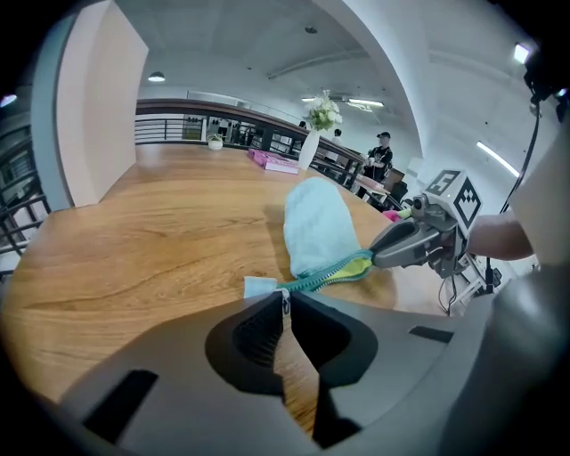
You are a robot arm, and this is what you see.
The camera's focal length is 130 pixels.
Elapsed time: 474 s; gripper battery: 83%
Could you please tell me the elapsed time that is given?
The elapsed time is 474 s.

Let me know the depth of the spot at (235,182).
The camera is 298 mm from the spot at (235,182).

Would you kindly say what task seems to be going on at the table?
Two grippers seem to be opening or closing the zip of a light blue pouch.

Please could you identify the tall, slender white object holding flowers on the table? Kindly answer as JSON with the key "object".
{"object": "vase"}

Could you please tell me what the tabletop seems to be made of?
Wood, or a wood-look surface

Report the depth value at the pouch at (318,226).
Approximately 179 mm.

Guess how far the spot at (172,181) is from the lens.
It's roughly 222 mm from the lens.

